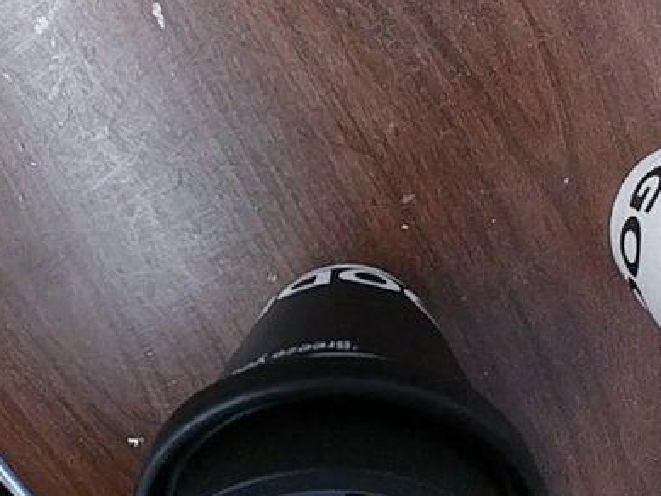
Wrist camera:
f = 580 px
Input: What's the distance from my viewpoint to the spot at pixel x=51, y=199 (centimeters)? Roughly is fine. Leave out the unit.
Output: 20
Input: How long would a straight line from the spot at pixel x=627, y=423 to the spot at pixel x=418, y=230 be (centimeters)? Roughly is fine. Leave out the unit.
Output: 13
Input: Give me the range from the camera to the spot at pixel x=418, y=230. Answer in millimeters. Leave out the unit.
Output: 198
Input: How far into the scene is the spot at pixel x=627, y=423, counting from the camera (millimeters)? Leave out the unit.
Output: 216
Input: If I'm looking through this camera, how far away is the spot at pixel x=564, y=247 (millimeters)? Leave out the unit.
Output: 197
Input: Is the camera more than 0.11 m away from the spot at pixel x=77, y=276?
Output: Yes
